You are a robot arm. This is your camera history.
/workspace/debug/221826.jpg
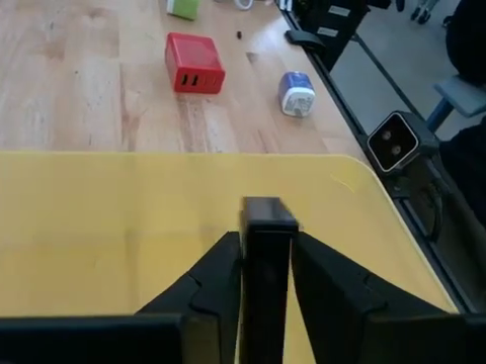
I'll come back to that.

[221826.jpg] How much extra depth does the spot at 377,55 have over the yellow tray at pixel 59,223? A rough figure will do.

My estimate is 246 cm.

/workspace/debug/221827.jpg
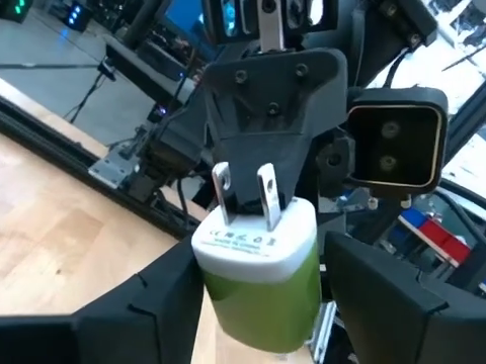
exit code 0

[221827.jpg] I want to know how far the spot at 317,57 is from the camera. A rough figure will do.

I'd say 13 cm.

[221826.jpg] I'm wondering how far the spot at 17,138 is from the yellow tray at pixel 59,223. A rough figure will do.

I'd say 9 cm.

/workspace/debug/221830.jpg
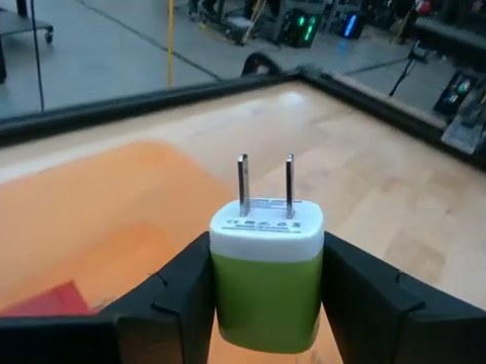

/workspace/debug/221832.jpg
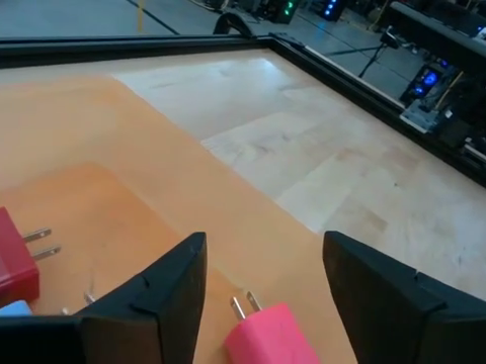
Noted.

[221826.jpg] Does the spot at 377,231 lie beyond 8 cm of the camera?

Yes.

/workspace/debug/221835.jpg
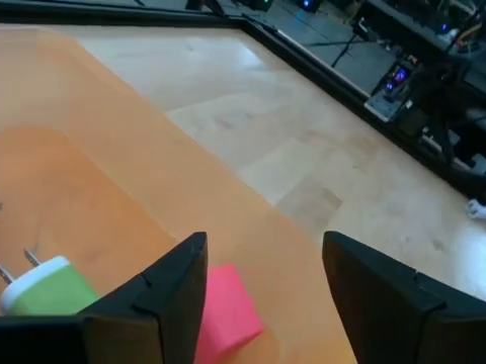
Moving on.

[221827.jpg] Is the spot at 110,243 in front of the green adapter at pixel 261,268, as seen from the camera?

No.

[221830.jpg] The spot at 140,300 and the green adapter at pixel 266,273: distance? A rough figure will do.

Around 3 cm, point to point.

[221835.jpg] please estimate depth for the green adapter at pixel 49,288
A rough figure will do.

Maybe 13 cm.

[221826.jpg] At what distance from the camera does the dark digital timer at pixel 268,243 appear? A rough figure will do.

It's about 10 cm away.

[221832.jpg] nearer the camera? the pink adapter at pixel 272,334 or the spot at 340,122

The pink adapter at pixel 272,334 is closer to the camera.

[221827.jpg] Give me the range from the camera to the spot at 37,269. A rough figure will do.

Depth: 32 cm.

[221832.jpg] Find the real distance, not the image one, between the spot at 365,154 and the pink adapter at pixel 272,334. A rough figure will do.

~34 cm

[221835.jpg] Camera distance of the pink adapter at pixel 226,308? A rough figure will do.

16 cm from the camera.

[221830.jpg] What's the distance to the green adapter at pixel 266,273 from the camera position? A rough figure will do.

Close to 8 cm.

